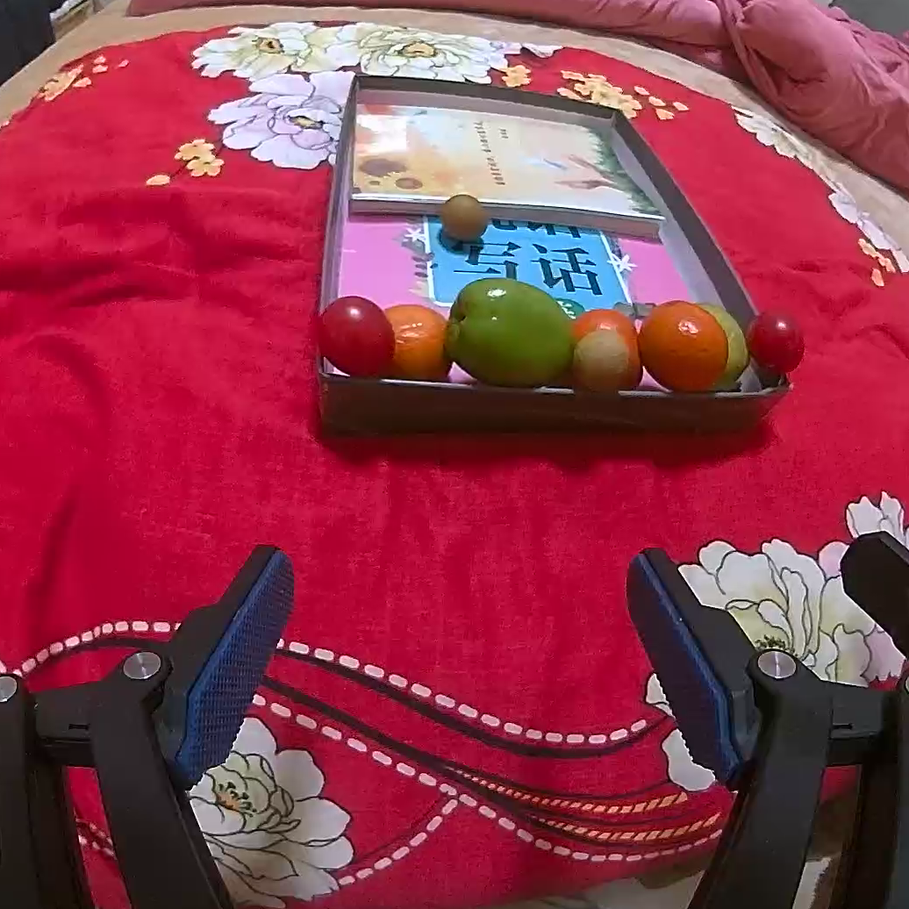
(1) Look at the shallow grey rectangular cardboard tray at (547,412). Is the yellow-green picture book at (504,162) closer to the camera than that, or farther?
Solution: farther
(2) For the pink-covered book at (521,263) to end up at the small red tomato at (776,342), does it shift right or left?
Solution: right
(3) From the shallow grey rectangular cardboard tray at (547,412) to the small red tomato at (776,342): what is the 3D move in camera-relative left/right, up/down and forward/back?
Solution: 11 cm to the right; 3 cm up; 0 cm forward
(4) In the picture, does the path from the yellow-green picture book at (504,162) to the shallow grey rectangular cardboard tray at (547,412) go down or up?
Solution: down
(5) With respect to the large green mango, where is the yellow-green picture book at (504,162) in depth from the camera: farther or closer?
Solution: farther
